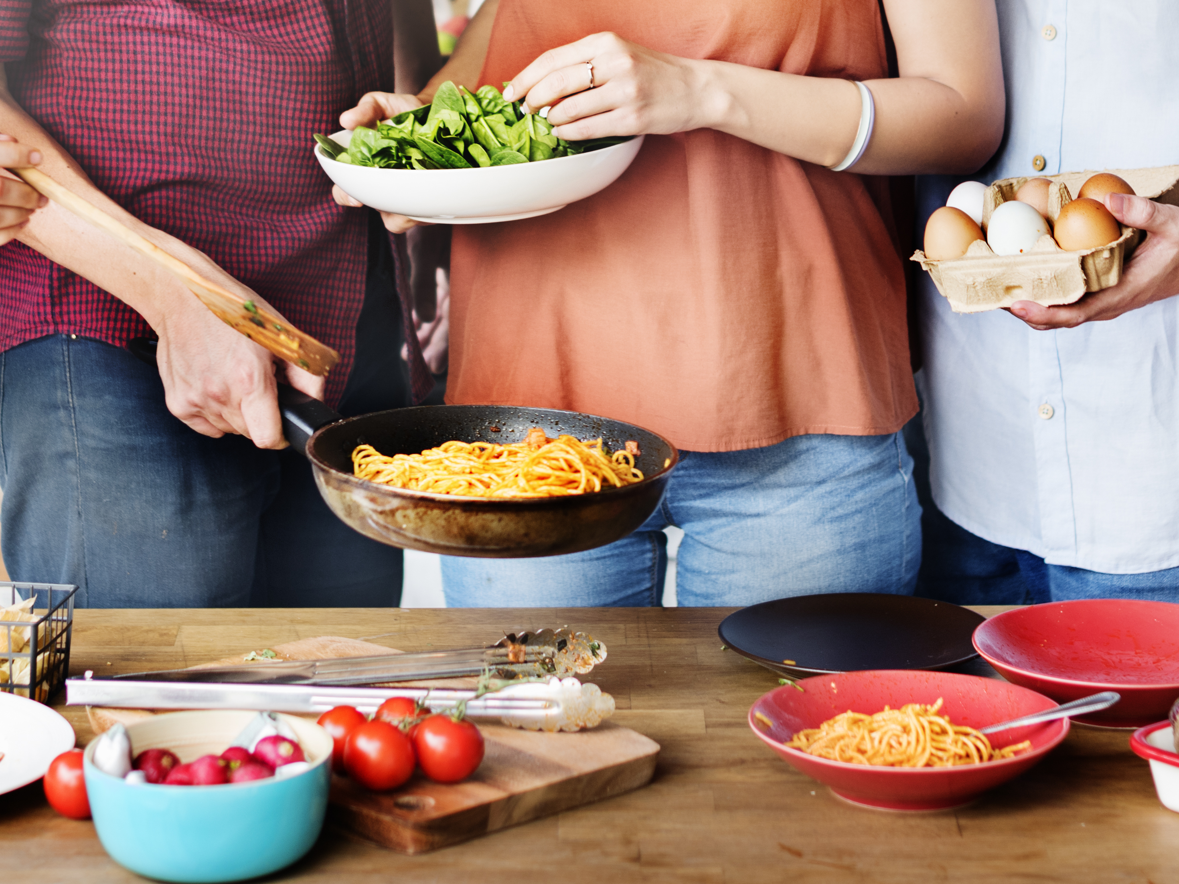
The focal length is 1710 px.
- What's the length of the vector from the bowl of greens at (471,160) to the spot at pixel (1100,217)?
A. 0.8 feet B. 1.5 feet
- B
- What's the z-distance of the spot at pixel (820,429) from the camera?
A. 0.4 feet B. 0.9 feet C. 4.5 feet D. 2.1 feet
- C
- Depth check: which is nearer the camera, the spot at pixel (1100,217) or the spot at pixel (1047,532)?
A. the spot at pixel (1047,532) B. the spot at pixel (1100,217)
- B
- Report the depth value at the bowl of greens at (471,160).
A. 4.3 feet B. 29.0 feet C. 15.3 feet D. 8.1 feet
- A
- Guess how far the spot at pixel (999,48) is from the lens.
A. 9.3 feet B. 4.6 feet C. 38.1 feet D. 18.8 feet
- B
